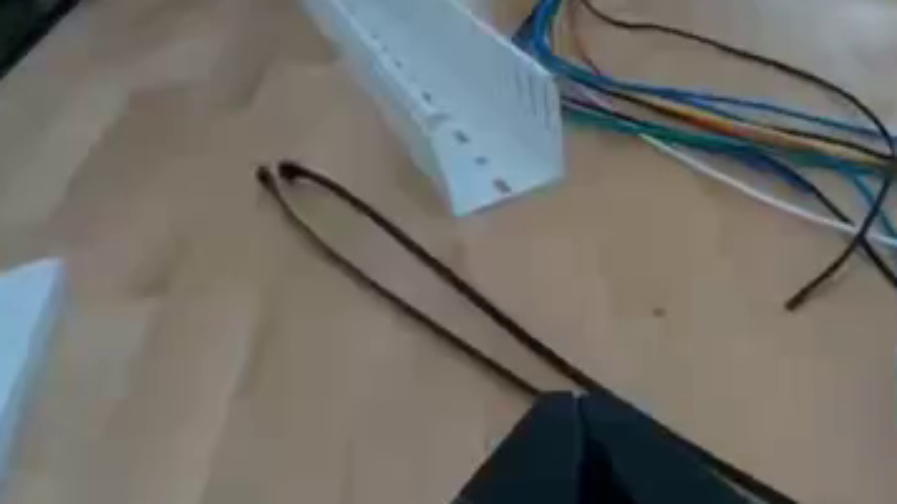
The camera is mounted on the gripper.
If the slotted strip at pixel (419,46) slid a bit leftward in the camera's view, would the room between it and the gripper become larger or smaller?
Larger.

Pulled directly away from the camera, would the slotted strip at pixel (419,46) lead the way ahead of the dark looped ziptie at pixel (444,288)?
Yes.

